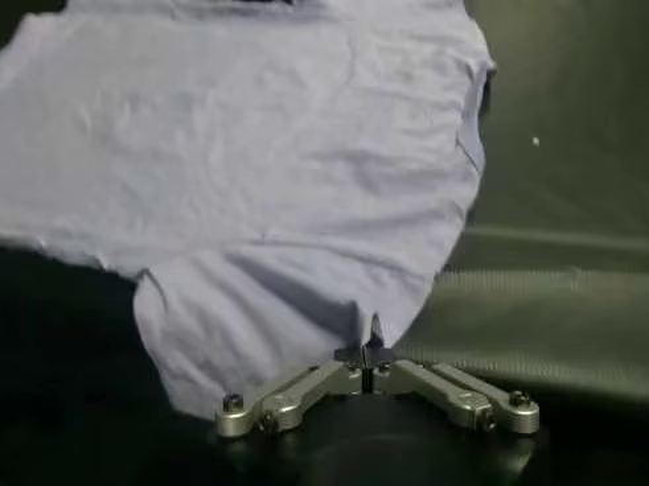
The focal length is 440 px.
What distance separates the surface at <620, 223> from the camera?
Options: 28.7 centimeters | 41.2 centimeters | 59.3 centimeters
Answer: 28.7 centimeters
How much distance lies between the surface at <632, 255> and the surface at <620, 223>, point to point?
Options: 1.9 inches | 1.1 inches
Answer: 1.1 inches
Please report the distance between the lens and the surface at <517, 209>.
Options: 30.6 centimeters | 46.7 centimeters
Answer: 30.6 centimeters
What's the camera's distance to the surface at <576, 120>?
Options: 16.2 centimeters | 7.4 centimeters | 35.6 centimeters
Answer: 35.6 centimeters
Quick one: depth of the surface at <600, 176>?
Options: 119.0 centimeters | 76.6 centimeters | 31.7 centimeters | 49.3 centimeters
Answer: 31.7 centimeters
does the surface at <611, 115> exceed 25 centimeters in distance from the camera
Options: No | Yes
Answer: Yes
